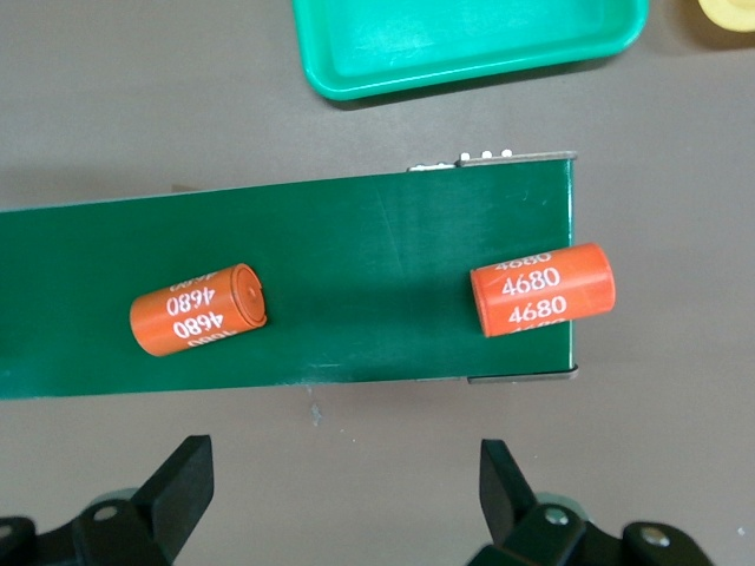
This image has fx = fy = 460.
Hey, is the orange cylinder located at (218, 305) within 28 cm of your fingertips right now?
Yes
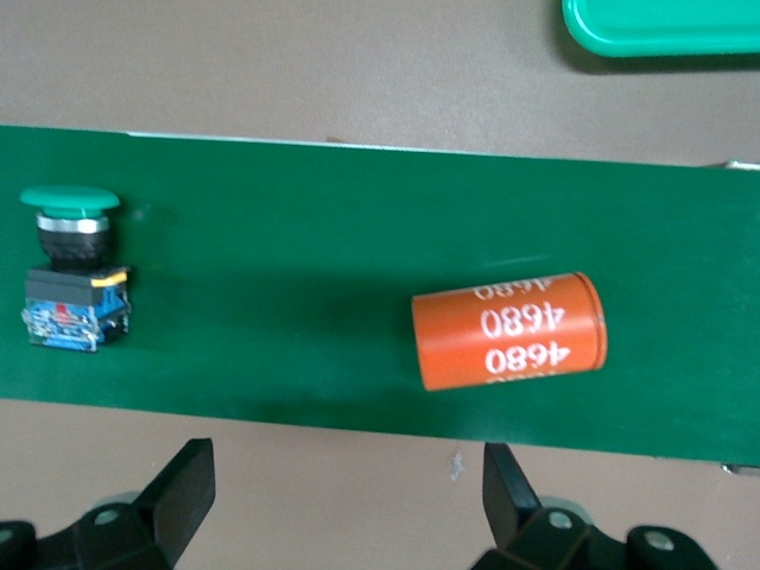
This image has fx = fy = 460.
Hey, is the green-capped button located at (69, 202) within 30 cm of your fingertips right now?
Yes
